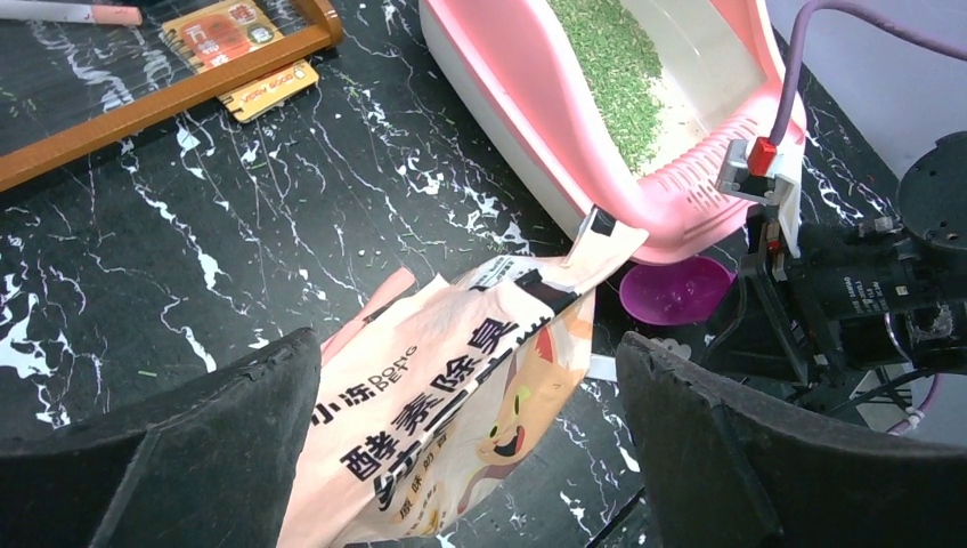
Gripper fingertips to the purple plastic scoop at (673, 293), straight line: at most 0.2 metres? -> no
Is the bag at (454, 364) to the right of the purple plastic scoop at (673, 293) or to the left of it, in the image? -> left
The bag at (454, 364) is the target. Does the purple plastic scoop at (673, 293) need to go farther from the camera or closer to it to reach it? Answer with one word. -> closer
